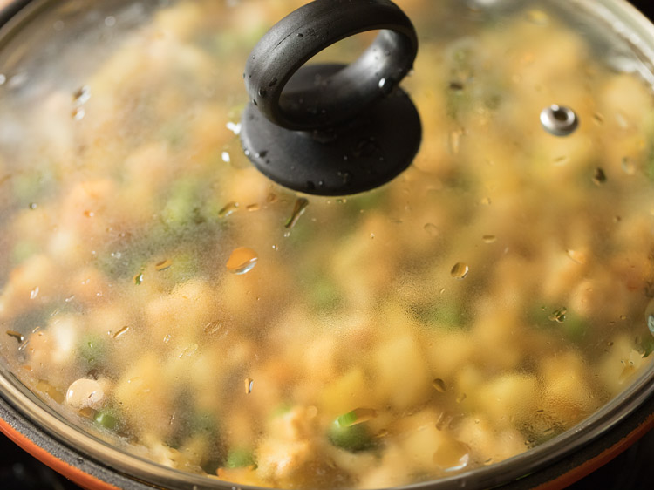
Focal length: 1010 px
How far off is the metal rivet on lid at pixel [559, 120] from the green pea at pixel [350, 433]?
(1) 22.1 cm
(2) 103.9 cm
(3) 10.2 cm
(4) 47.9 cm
3
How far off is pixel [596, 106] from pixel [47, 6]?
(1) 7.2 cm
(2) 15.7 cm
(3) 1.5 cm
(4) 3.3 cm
2
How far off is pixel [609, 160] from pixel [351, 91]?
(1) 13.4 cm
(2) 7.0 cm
2
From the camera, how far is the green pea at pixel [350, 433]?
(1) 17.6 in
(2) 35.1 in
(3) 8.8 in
3
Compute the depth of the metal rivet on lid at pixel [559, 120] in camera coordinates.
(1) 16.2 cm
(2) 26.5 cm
2
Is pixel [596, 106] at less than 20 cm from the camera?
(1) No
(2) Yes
1
